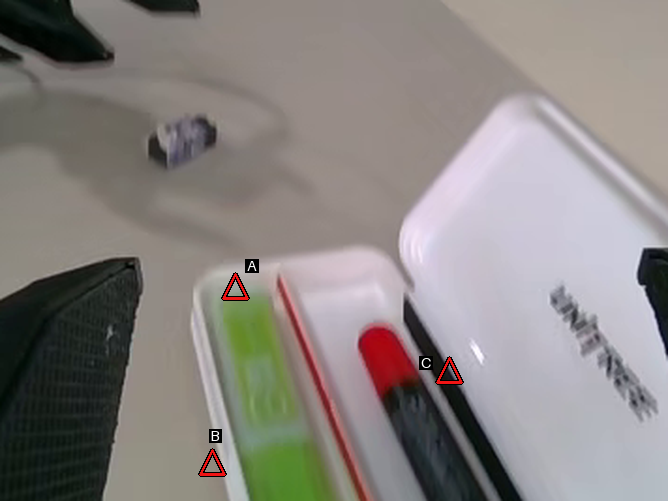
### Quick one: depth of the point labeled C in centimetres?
28.3 centimetres

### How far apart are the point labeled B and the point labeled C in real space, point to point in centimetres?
9.3 centimetres

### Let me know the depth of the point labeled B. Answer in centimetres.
26.2 centimetres

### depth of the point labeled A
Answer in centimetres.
31.7 centimetres

